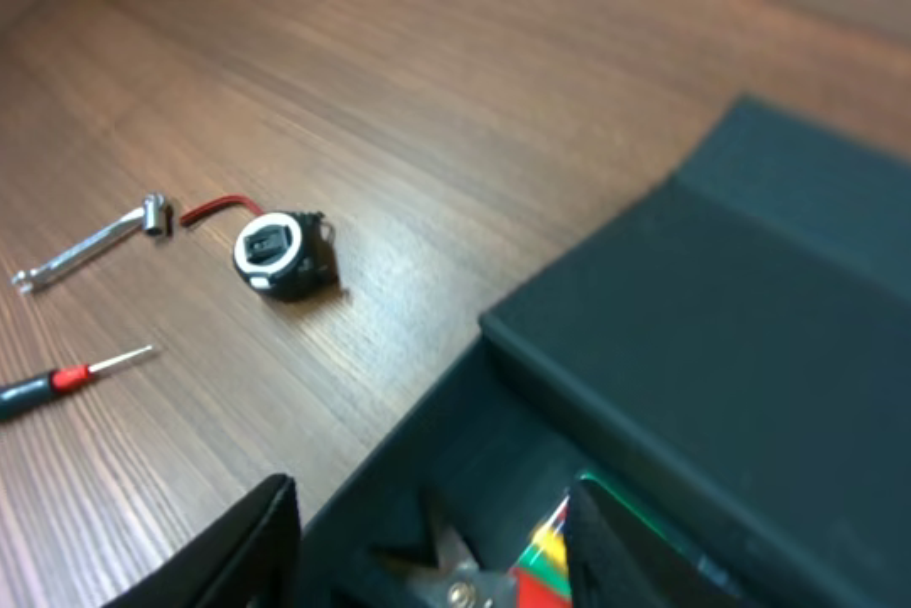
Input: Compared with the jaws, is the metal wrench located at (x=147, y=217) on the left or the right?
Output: Left, as far as I can tell.
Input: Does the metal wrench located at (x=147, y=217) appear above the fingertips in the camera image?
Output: Yes.
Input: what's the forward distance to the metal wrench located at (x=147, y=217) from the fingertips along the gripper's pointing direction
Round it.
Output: 32 centimeters forward.
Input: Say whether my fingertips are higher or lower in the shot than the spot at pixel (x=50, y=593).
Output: In the shot, the fingertips appear higher than the spot at pixel (x=50, y=593).
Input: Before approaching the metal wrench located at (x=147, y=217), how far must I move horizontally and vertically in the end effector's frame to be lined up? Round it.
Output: Move 21 centimeters left and 4 centimeters down.
